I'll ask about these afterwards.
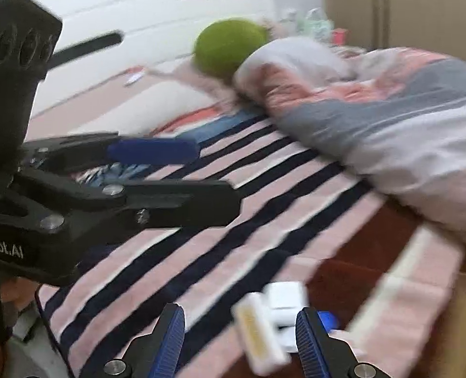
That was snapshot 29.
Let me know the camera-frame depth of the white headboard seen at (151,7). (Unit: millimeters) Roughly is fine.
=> 968 millimetres
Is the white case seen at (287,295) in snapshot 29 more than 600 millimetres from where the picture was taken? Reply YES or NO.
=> NO
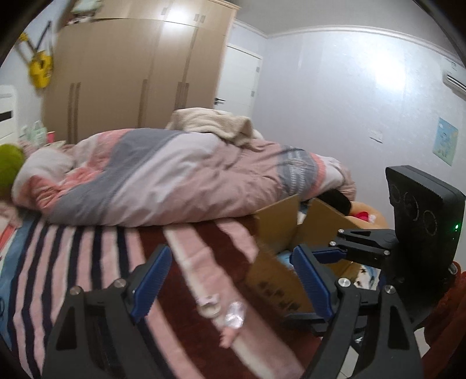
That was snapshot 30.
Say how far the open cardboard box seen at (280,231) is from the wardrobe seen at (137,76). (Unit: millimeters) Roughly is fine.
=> 2020 millimetres
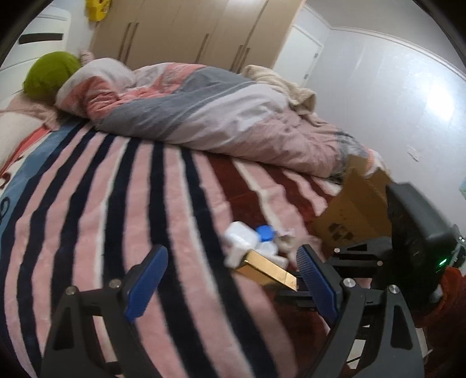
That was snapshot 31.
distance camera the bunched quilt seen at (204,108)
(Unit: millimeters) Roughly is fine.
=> 410 millimetres
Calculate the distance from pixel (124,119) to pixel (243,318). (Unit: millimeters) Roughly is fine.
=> 489 millimetres
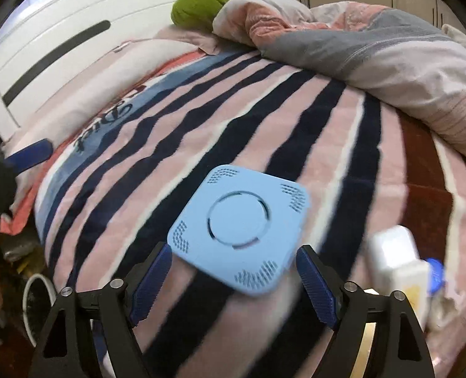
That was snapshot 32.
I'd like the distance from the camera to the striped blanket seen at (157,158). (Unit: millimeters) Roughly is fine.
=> 208 millimetres
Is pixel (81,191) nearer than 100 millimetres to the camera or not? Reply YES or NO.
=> NO
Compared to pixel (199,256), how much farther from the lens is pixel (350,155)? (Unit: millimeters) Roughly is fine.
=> 53 millimetres
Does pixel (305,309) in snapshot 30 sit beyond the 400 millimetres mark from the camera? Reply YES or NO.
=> NO
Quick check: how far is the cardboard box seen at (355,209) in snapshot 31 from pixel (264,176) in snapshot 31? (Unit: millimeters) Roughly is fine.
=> 243 millimetres
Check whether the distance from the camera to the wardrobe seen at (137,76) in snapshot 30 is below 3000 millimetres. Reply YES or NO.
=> YES
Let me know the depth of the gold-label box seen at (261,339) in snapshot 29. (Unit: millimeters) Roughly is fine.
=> 253 millimetres
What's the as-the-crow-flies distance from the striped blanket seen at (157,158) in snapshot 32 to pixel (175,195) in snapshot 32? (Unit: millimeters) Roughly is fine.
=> 64 millimetres
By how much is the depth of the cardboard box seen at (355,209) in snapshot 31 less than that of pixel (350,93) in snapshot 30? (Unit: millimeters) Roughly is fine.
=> 1242 millimetres
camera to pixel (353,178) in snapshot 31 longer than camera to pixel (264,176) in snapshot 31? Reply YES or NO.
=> NO
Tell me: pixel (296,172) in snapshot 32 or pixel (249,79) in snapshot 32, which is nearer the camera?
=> Pixel (296,172) in snapshot 32
